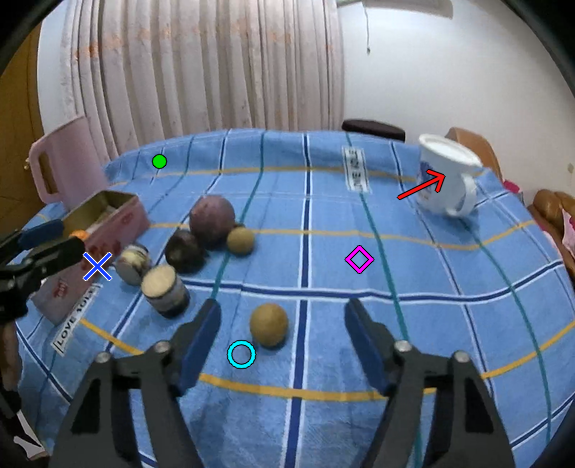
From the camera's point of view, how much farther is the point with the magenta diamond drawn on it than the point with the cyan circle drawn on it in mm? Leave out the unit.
60
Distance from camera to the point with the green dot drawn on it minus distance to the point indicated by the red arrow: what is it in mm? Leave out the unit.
180
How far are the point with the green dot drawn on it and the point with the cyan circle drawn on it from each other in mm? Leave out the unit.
438
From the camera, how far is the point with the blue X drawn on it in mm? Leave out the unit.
191
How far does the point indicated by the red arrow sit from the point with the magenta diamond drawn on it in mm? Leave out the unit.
172
